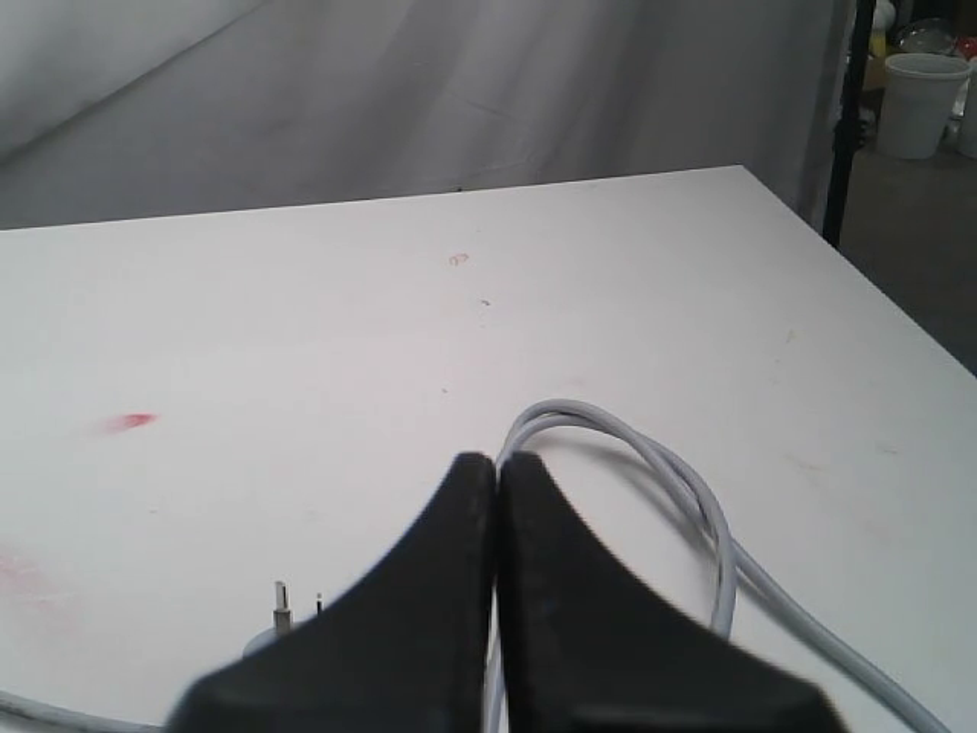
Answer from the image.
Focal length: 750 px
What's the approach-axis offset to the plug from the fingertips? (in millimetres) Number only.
125
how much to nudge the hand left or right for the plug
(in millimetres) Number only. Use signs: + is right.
-75
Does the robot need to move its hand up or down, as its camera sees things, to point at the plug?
down
